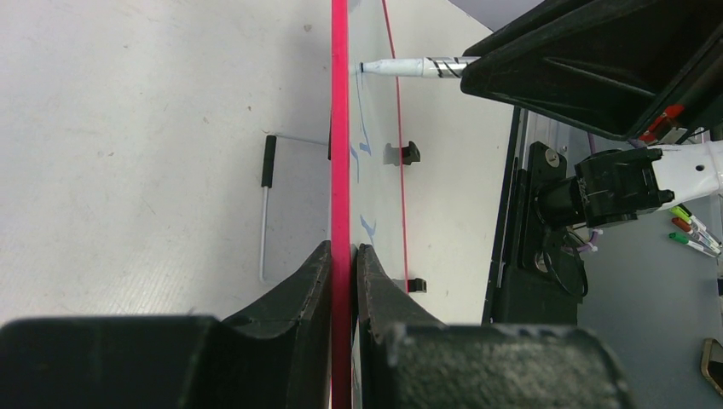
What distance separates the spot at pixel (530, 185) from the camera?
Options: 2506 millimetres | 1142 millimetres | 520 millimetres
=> 520 millimetres
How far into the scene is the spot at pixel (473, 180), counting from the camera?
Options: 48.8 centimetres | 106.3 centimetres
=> 48.8 centimetres
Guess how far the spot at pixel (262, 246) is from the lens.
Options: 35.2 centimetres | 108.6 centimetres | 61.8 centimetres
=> 35.2 centimetres
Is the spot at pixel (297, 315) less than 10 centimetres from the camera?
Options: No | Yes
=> Yes
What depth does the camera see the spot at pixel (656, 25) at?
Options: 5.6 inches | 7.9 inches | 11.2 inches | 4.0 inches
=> 5.6 inches
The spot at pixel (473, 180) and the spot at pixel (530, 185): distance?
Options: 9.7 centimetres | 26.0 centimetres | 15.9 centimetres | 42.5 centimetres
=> 9.7 centimetres
